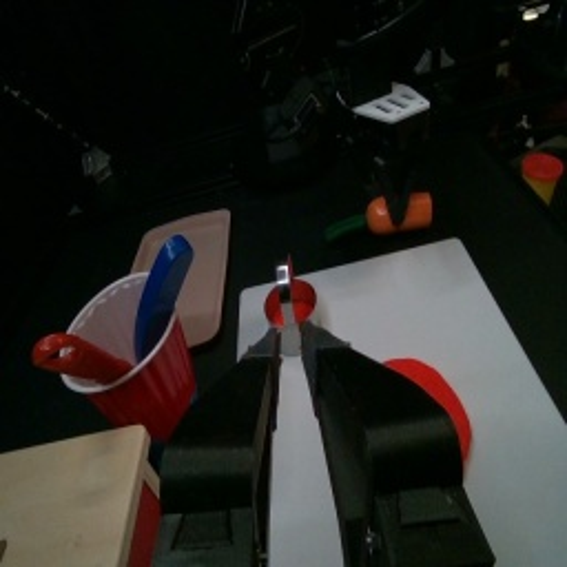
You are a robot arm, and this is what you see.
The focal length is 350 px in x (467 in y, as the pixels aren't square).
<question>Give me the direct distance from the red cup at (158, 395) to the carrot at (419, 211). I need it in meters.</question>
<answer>0.313</answer>
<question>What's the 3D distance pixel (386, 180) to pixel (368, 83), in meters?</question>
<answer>0.075</answer>
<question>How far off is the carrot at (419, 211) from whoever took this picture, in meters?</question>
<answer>0.399</answer>
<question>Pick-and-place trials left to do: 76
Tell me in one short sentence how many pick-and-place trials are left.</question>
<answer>There are 76 pick-and-place trials left to do.</answer>
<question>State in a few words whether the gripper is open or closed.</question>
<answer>Closed on an object</answer>
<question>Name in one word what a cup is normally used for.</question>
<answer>Drinking</answer>
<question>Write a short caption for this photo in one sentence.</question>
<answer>A black gripper holds a small item above a white board, with a cup of utensils and a toy carrot nearby.</answer>
